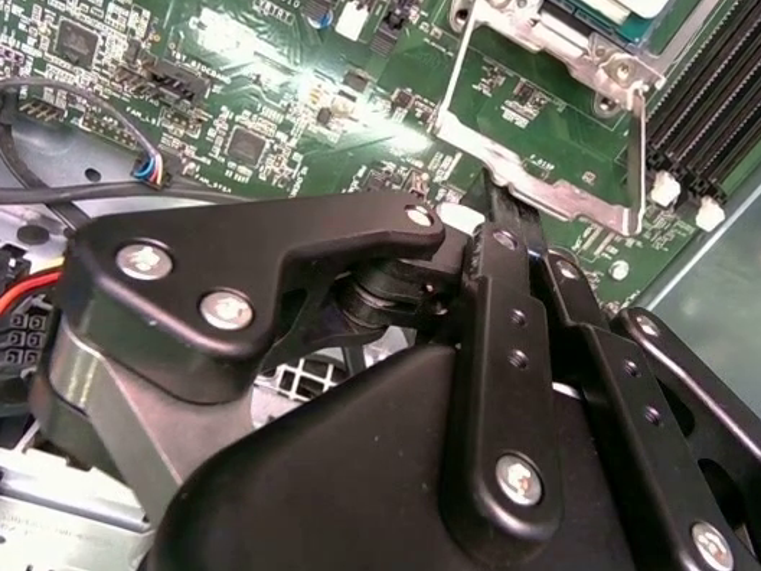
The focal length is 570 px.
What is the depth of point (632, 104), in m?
0.190
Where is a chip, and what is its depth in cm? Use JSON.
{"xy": [75, 45], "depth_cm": 17.8}
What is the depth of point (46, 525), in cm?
17.3
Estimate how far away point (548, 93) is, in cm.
19.1
